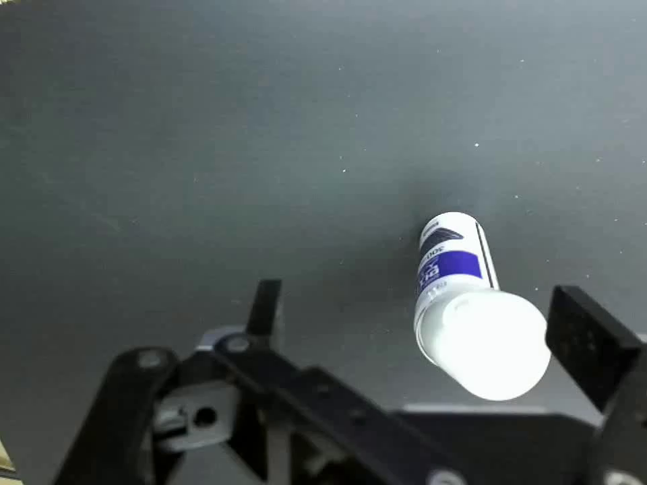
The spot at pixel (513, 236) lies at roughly 47 cm from the camera.
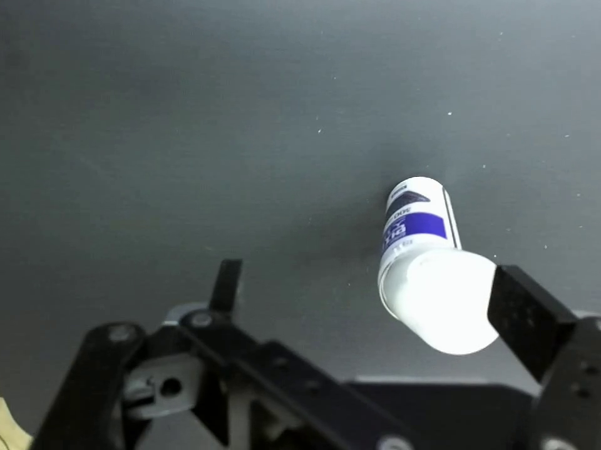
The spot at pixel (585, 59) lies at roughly 39 cm from the camera.
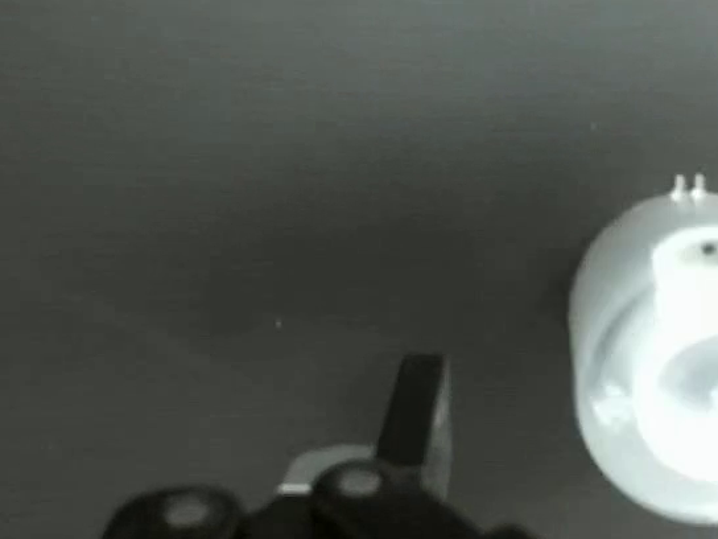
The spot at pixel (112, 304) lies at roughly 26 cm from the camera.
